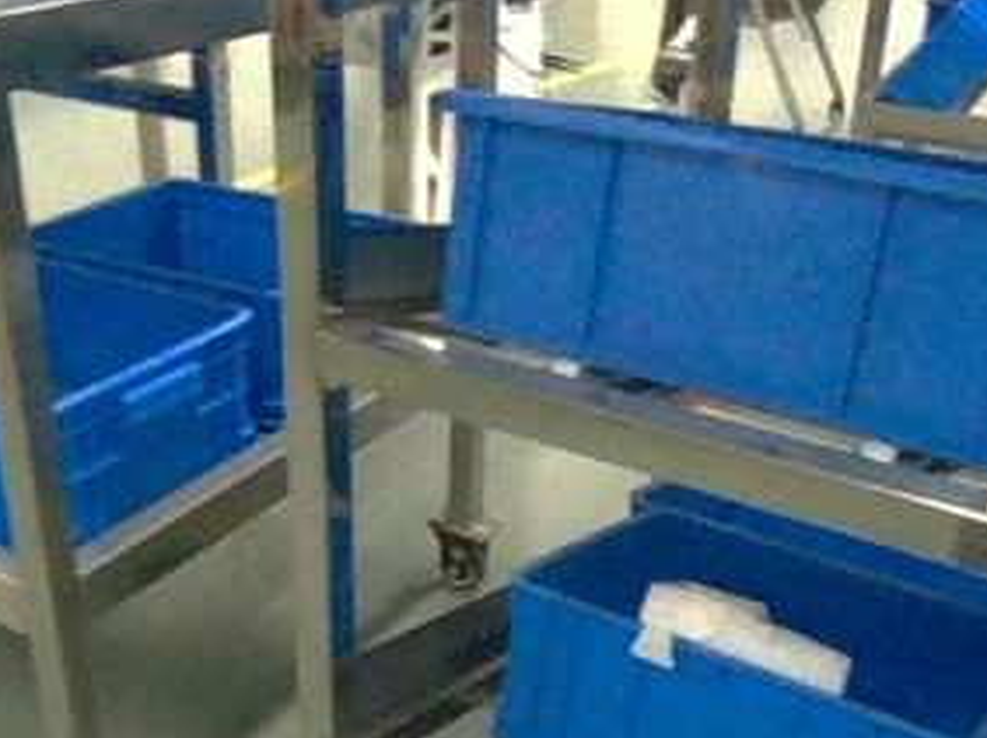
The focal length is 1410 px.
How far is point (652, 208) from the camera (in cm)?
95.4
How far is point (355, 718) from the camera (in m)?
1.30
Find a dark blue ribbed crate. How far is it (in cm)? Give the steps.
Position in the image: (764, 267)
Edge pixels: (778, 407), (821, 141)
Apparent size = √((821 - 778)² + (407 - 141)²) = 269 px
Actual size ≈ 17.3 cm
Distance = focal length · actual size / apparent size = 1410 · 17.3 / 269 = 90.7 cm
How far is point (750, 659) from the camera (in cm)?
115.4
